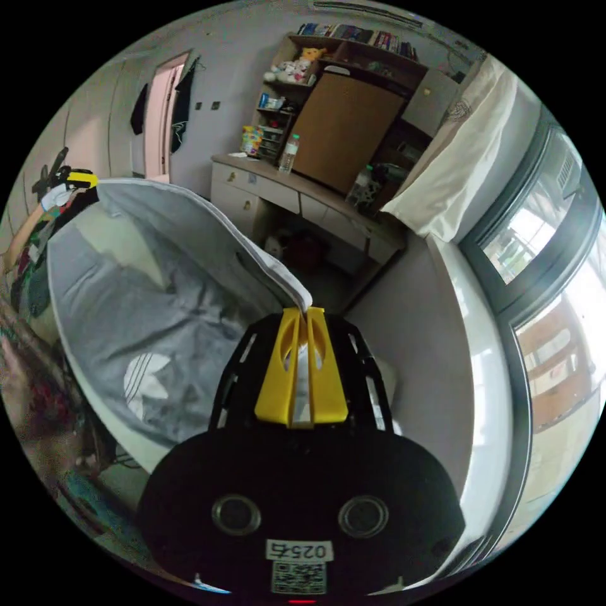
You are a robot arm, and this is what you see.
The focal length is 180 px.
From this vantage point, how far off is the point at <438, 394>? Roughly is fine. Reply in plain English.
The distance from the camera to the point at <438, 394> is 11 inches.
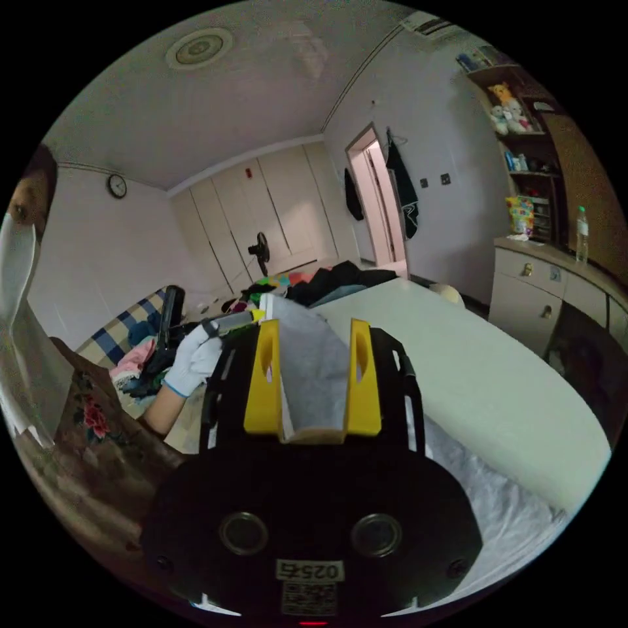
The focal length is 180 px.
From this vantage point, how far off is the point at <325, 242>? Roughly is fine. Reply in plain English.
The distance from the camera to the point at <325, 242> is 128 inches.
